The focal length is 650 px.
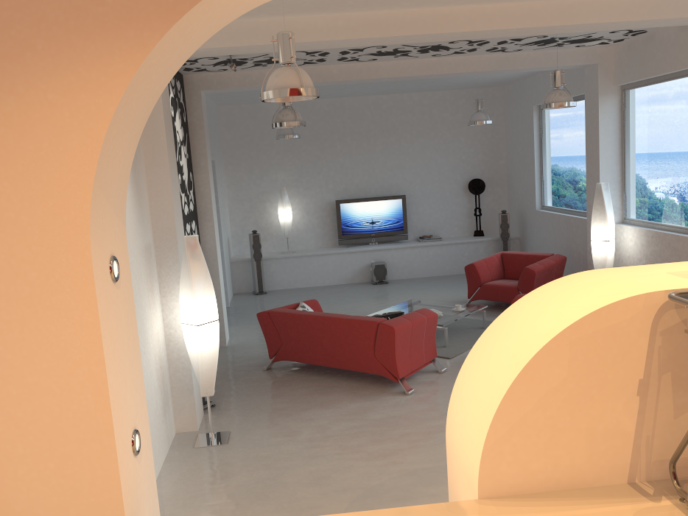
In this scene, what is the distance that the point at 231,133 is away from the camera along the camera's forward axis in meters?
12.4

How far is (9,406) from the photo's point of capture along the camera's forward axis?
2.26 meters

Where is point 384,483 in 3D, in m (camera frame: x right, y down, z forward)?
(0.29, 1.61, 4.67)

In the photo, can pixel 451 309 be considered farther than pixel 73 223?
Yes

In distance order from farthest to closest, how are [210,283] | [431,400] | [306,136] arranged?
1. [306,136]
2. [431,400]
3. [210,283]

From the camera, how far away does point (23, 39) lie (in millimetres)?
2098

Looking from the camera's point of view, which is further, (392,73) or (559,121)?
(559,121)

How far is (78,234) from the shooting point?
220 centimetres

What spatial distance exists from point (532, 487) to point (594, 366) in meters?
0.51

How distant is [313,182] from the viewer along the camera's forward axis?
12.7 m

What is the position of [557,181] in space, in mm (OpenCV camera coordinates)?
(3533, -1269, 10903)

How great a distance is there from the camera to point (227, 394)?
22.1 ft

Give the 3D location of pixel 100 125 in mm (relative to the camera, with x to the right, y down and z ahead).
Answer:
(-809, -441, 2158)

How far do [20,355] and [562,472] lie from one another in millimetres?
2014

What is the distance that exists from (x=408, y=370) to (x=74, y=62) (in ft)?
16.4

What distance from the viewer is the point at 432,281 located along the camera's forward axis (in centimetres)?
1203

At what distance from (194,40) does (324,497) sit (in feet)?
10.6

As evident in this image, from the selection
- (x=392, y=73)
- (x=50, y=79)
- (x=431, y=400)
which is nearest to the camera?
(x=50, y=79)

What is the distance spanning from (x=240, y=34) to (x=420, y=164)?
7.77 m

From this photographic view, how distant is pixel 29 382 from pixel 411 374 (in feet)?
15.7

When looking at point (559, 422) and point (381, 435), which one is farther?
point (381, 435)

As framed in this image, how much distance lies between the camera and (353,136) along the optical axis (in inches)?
497

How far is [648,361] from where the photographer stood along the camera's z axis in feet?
8.02
